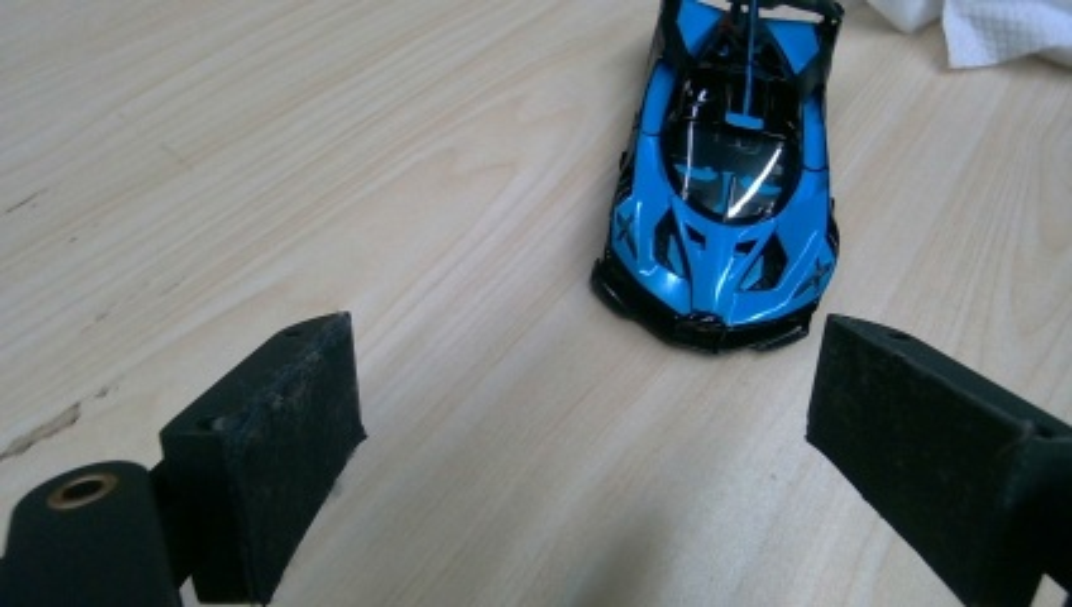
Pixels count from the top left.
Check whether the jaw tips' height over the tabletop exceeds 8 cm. nope
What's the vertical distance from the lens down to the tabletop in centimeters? about 14.6 cm
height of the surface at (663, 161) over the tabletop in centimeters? about 2.5 cm
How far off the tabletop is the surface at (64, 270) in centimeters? about 0.0 cm
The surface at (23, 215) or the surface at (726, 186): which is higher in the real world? the surface at (726, 186)
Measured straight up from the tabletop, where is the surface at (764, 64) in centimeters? about 2.9 cm
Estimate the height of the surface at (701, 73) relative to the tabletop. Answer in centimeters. about 2.8 cm
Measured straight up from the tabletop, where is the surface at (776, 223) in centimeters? about 2.3 cm
